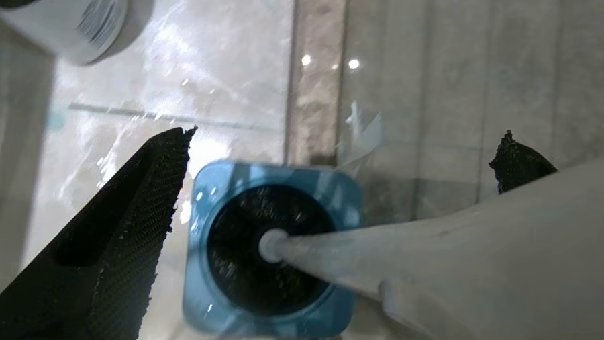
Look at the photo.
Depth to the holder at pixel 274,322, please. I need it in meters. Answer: 0.249 meters.
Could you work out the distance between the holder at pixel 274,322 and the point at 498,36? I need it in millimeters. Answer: 368 millimeters.
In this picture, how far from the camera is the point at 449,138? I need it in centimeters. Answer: 42.8 centimeters.
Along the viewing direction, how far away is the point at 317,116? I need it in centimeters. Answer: 37.9 centimeters.
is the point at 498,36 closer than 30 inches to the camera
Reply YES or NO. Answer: YES.
